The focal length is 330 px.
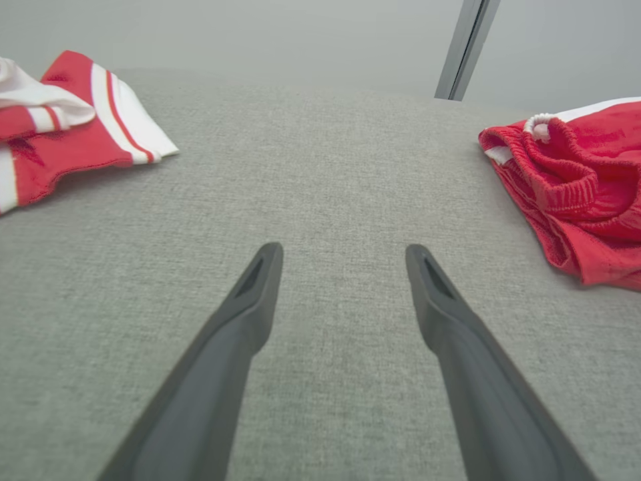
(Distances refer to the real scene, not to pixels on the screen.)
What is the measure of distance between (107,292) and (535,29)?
72.9cm

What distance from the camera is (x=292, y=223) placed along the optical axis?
0.185 meters

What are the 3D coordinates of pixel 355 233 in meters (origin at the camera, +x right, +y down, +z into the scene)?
(0.020, -0.004, 0.181)

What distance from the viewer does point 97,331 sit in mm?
143

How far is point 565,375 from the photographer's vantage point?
0.430 feet

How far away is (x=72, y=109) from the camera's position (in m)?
0.211

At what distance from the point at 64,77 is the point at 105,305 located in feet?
0.663

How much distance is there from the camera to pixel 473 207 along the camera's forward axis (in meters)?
0.200

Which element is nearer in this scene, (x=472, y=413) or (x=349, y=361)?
(x=472, y=413)

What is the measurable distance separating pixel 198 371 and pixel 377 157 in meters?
0.199

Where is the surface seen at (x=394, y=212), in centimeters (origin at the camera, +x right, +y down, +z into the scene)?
(4.5, -1.7, 19.4)

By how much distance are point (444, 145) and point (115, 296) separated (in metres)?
0.237

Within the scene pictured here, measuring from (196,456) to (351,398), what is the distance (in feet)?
0.259

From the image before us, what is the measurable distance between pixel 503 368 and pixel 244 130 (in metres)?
0.241

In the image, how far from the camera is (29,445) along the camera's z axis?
11.7 cm

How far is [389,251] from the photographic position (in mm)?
173

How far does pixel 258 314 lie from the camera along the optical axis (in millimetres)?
82

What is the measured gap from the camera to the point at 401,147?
0.808ft

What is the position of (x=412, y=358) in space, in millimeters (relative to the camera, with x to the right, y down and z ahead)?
(39, 50, 136)

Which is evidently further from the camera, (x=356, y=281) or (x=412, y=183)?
(x=412, y=183)

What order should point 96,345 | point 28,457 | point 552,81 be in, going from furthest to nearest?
point 552,81, point 96,345, point 28,457

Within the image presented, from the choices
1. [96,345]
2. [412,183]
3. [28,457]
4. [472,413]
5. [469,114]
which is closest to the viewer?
[472,413]

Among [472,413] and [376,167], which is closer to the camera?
[472,413]
